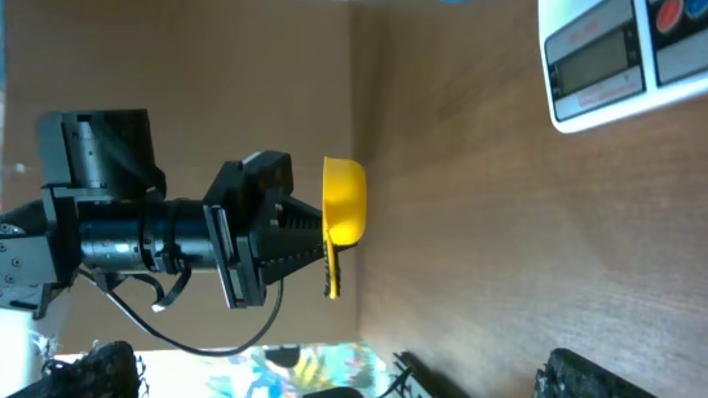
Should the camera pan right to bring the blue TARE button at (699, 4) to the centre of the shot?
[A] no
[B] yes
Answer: B
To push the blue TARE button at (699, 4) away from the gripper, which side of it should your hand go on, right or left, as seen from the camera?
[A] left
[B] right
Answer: A
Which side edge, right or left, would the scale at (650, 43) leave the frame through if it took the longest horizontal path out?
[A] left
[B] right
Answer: A
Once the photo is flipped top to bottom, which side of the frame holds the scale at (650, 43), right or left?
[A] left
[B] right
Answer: B
